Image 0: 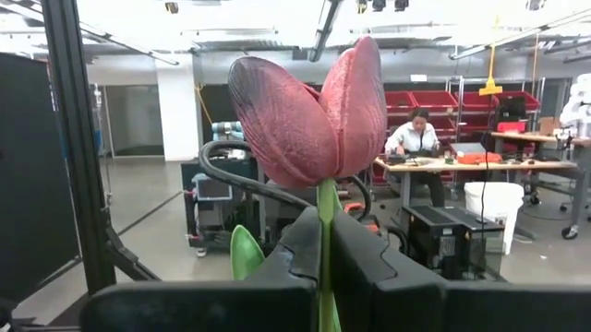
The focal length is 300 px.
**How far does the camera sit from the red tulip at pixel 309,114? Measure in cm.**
9 cm

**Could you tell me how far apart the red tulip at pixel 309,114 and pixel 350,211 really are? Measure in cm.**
202 cm

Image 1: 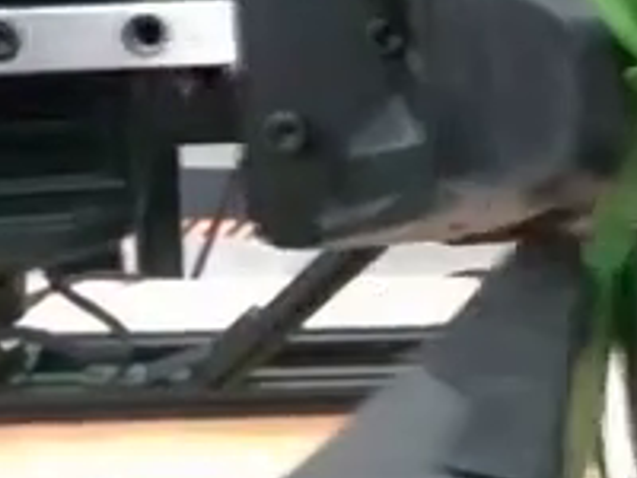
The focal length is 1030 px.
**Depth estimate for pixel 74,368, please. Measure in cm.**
68 cm

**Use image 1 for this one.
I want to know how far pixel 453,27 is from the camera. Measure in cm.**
10 cm

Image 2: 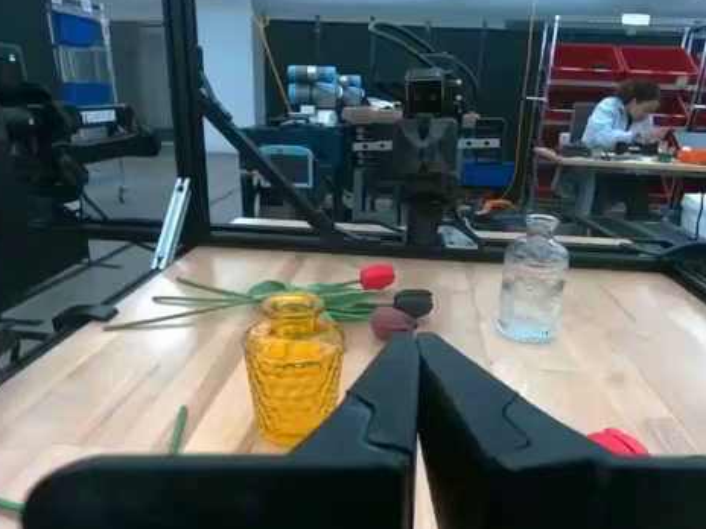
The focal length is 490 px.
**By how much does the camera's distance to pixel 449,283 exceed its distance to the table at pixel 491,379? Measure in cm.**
57 cm

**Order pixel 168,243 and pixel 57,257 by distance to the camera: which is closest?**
pixel 168,243

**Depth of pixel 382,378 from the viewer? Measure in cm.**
8 cm

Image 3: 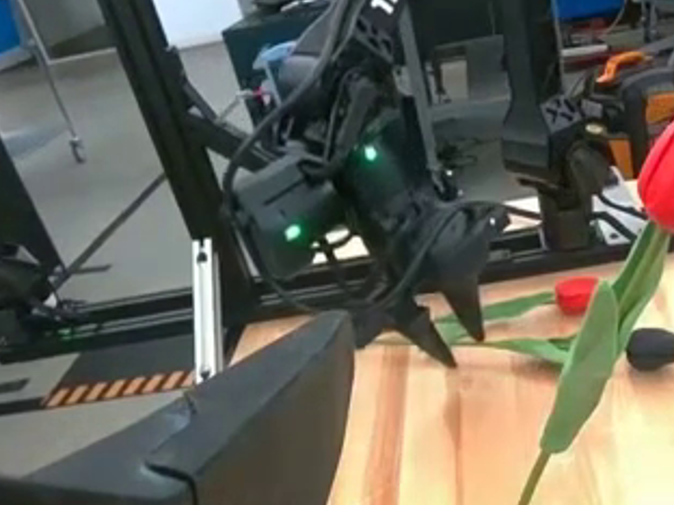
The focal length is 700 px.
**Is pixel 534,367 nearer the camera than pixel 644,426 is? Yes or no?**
no

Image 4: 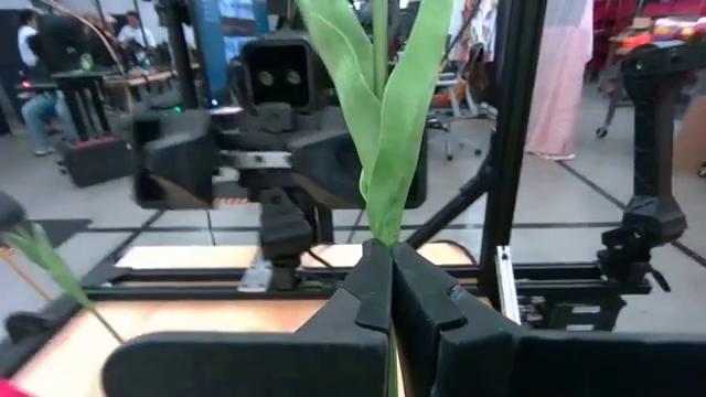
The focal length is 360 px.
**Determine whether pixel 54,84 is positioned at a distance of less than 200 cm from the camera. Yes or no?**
no

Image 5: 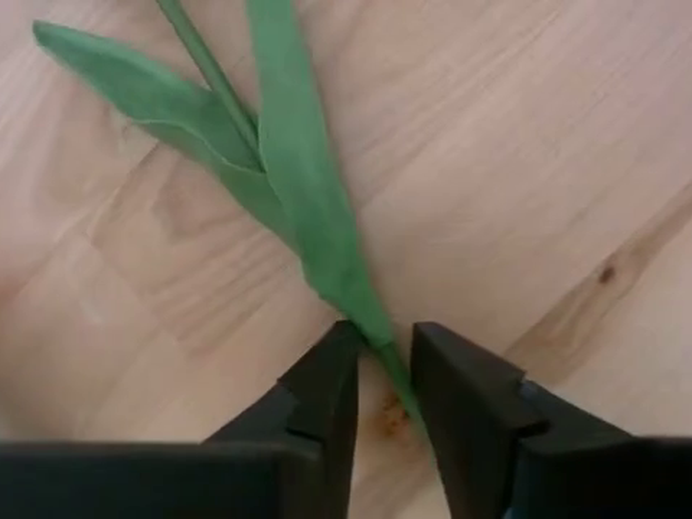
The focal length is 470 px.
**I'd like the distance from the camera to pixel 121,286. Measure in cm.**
12 cm

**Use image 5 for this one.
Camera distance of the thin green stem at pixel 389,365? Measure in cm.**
11 cm

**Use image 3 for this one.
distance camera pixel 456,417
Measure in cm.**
56 cm

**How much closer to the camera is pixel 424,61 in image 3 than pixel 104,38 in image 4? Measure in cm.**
100 cm

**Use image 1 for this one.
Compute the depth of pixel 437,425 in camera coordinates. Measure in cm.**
7 cm

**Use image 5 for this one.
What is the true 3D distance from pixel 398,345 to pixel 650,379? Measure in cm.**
6 cm

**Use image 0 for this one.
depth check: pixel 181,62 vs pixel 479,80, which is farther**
pixel 181,62

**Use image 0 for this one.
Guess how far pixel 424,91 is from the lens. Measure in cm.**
409 cm

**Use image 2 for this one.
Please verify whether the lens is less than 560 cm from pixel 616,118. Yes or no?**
yes

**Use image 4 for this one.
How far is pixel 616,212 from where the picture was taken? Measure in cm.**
273 cm

